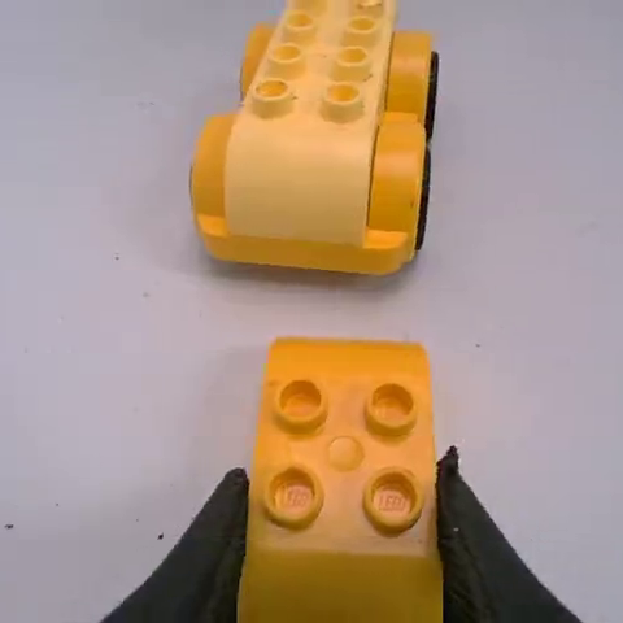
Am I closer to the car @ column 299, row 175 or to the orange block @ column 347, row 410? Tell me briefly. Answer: The orange block is nearest.
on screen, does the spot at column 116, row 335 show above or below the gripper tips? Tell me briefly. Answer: The spot at column 116, row 335 appears above the gripper tips in the image.
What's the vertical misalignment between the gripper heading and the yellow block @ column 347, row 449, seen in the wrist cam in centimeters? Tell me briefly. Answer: 1.3 cm up in the tool frame.
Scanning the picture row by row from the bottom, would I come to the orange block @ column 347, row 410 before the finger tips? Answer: No.
